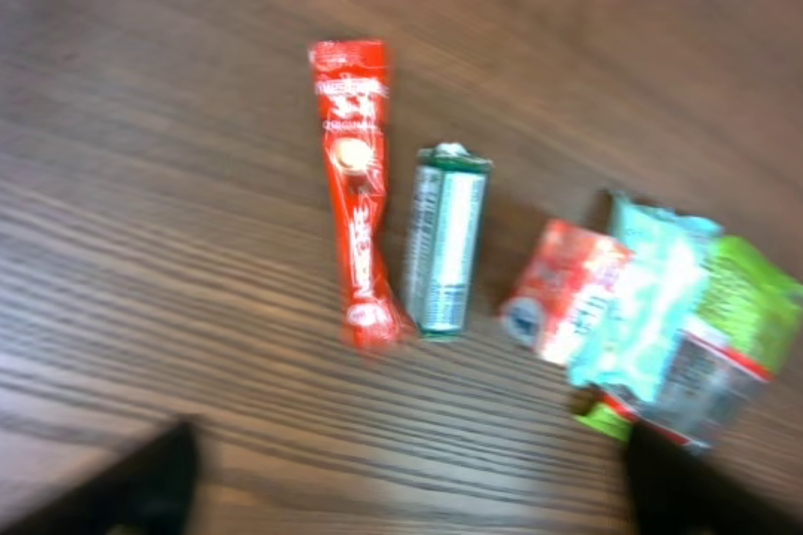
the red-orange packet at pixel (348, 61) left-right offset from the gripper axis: 3 cm to the left
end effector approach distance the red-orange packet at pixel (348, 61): 18 cm
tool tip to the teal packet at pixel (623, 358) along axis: 18 cm
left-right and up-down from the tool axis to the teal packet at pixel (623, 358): 13 cm to the right, then 11 cm down
